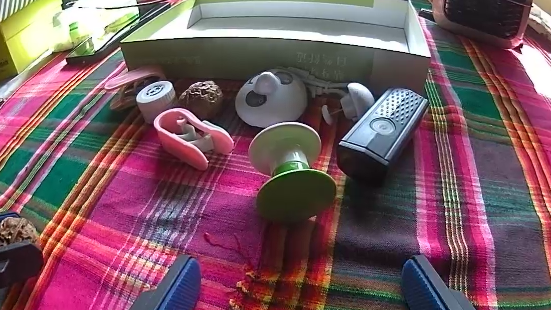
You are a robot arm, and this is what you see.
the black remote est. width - 1.0 inches
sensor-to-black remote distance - 5.6 inches
